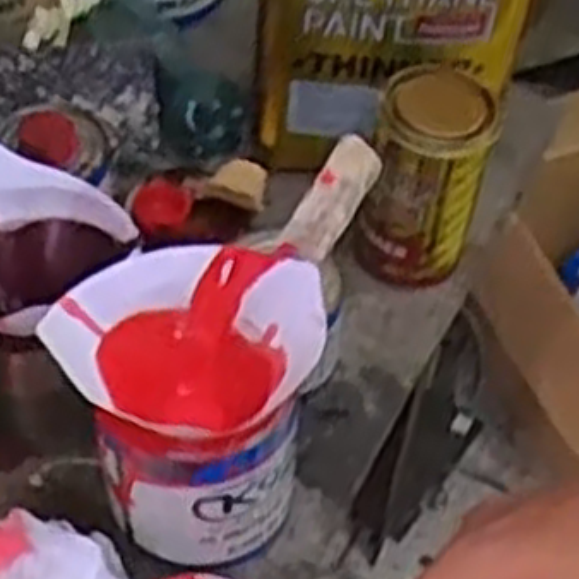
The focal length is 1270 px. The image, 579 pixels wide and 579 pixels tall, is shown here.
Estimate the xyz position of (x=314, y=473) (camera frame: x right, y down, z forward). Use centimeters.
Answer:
(1.4, 10.7, 73.8)

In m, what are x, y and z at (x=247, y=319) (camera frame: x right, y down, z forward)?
(-0.021, 0.015, 0.637)

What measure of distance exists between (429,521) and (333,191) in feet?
3.16

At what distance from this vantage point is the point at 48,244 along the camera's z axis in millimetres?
708

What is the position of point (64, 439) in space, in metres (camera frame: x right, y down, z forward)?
(-0.132, 0.088, 0.737)

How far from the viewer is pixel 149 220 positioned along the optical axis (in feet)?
2.70

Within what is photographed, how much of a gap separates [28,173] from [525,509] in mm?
458

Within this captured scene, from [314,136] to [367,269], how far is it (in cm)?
9.5

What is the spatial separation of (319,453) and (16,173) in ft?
0.78

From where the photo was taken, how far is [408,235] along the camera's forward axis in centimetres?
78.1

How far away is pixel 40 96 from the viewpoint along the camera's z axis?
0.84 m

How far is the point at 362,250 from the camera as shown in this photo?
0.83 meters

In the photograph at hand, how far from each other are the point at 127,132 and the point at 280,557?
0.31m

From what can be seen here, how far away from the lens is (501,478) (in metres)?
1.57

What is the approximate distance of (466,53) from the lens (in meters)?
0.79

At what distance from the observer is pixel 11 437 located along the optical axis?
2.425ft

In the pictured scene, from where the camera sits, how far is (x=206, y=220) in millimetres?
828

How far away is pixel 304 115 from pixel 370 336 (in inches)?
5.93
